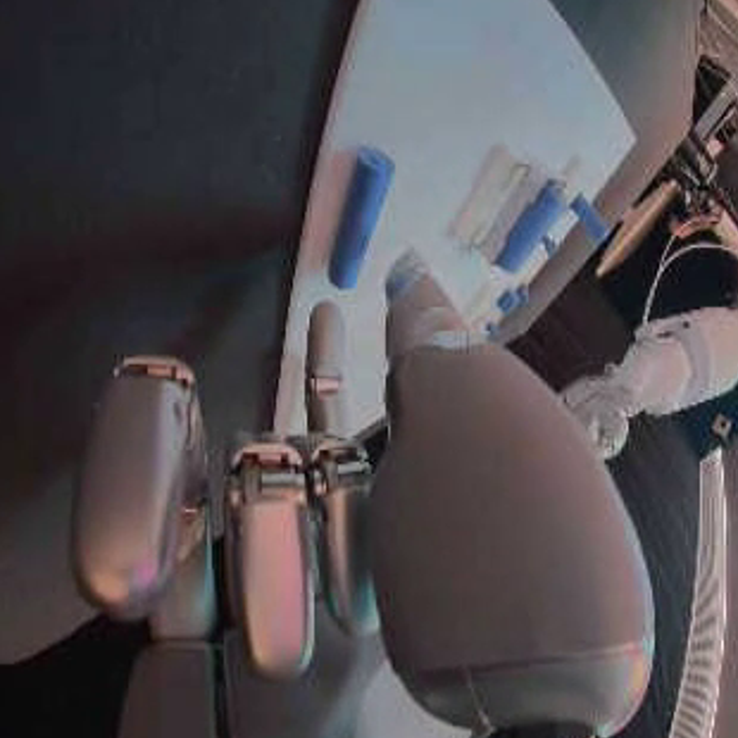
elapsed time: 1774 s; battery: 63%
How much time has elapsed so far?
1774 s

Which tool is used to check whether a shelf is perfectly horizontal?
A spirit level

The point near (360, 215): more than 0.3 meters from the lens or not?
No

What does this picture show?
A robotic hand with jointed fingers is reaching toward a pale surface that has a blue cylinder and other blue and clear items on it.

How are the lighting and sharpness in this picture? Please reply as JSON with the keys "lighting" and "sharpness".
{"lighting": "dim, with large dark areas", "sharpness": "soft and slightly blurry"}

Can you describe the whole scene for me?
A grey mechanical hand fills the lower part of the view, with its fingers pointing toward a white surface. On that surface lie a blue cylinder and a group of blue and clear or whitish items. The surroundings are mostly dark, with some pale and metallic equipment visible on the right.

